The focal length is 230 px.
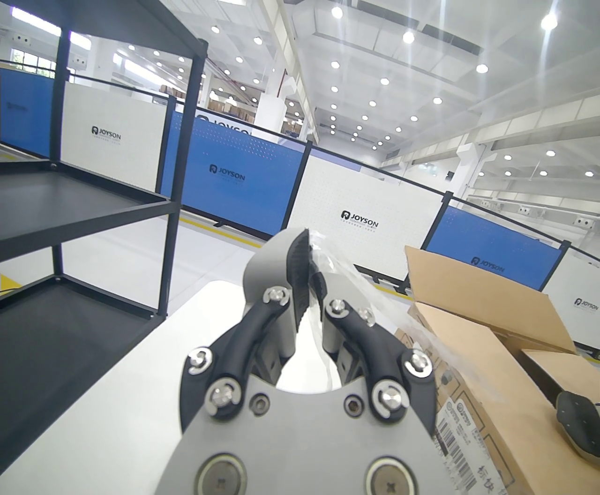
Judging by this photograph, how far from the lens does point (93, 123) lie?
7.446 ft

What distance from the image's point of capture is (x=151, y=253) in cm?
165.0

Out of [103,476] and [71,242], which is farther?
[71,242]

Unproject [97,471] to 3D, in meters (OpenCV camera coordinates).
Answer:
(-0.179, 0.192, 0.166)

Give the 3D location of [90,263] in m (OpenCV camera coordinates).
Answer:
(-1.352, 0.101, 1.326)

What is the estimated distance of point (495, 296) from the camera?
0.351 meters

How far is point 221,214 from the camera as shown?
250.7cm

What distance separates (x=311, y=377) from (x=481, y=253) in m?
2.673

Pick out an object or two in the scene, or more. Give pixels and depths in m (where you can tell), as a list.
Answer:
- clear plastic bag (335, 255)
- black metal shelf rack (70, 206): 0.347 m

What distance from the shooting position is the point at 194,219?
8.373ft

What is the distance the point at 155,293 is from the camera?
1.298 m

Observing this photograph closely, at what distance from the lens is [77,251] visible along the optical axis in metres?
1.379

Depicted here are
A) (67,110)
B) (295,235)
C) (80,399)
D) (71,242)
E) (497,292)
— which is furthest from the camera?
(67,110)

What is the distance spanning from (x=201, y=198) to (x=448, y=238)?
2688 mm

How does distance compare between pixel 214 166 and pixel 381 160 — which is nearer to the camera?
pixel 214 166

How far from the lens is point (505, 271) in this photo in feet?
7.564

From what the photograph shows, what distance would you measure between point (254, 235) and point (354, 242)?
1113 millimetres

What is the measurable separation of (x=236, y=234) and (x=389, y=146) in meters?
5.349
